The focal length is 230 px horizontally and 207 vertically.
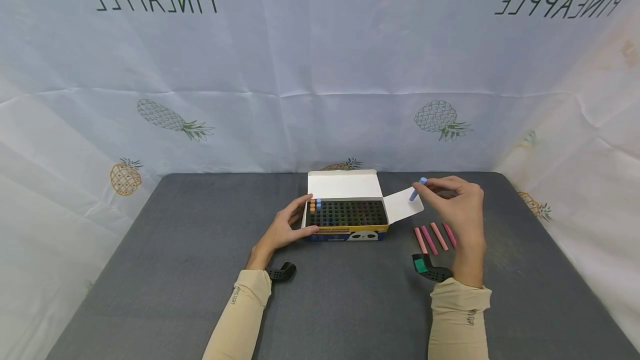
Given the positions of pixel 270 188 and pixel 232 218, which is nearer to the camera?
pixel 232 218

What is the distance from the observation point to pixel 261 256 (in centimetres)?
45.4

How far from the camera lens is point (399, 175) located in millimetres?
680

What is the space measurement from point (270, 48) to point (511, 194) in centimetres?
72.0

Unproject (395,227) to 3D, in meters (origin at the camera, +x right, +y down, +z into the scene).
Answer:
(0.180, 0.128, 0.554)

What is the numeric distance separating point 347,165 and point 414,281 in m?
0.349

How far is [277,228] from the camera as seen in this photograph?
19.36 inches

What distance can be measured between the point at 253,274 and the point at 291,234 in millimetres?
107

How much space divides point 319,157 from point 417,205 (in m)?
0.283

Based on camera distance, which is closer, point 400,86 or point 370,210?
point 400,86

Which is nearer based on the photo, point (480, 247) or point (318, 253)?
point (480, 247)

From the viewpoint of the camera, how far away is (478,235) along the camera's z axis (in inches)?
13.63

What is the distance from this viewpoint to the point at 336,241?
1.749ft

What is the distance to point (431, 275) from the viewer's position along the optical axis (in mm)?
365

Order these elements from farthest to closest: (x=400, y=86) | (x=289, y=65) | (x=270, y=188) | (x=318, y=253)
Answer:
(x=270, y=188) → (x=318, y=253) → (x=400, y=86) → (x=289, y=65)

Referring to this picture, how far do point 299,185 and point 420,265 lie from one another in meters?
0.383

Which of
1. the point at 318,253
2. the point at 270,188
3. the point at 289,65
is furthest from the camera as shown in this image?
the point at 270,188

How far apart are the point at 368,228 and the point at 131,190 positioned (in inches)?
27.00

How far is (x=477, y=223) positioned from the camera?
0.349 metres

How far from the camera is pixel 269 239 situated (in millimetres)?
477

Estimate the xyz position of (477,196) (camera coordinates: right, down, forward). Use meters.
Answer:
(0.243, 0.030, 0.357)

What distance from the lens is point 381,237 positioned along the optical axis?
52.9cm

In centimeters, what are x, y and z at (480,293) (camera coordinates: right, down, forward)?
(23.1, 18.2, 33.1)
